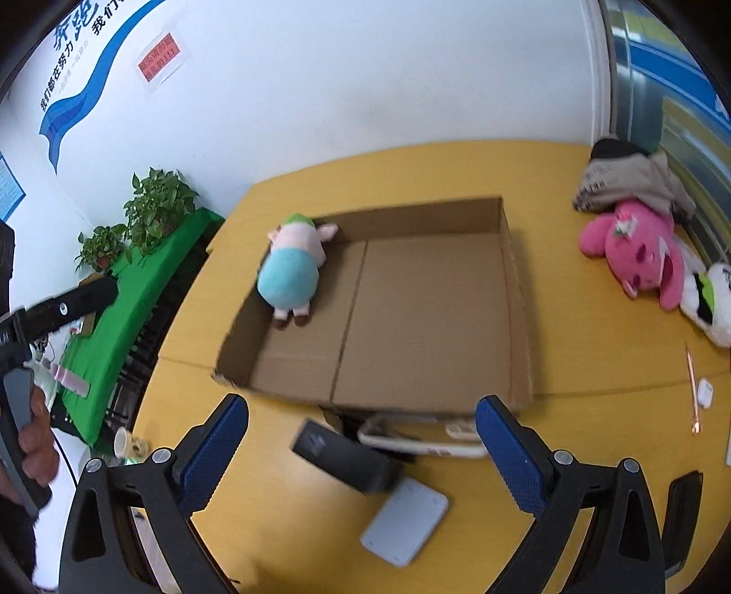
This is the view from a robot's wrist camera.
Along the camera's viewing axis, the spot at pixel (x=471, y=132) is 27 inches out.
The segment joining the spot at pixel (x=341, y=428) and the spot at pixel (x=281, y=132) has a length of 34 inches.
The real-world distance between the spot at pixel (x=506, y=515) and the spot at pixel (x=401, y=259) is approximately 16 inches.
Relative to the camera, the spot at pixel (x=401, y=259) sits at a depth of 18 inches.
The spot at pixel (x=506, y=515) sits 8 inches from the camera.
